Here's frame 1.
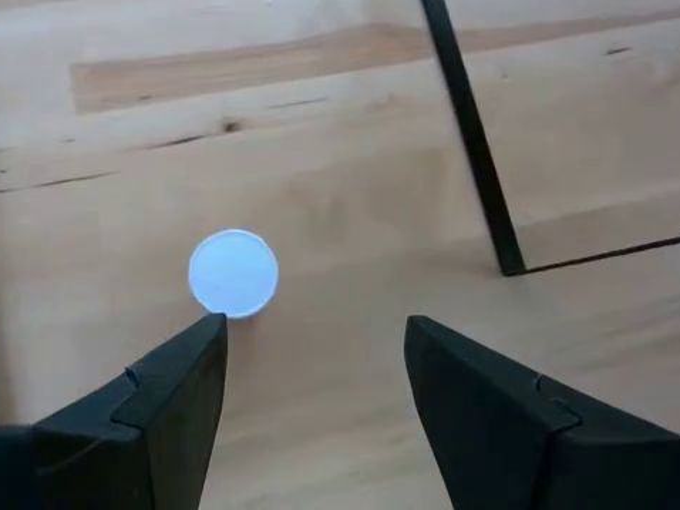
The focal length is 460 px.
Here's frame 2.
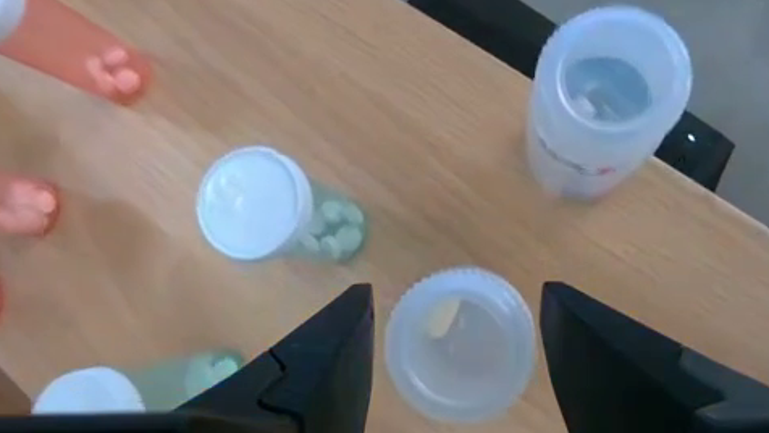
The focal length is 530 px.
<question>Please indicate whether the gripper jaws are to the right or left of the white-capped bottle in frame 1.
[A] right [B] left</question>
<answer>[A] right</answer>
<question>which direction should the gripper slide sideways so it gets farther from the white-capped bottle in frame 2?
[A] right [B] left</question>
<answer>[B] left</answer>
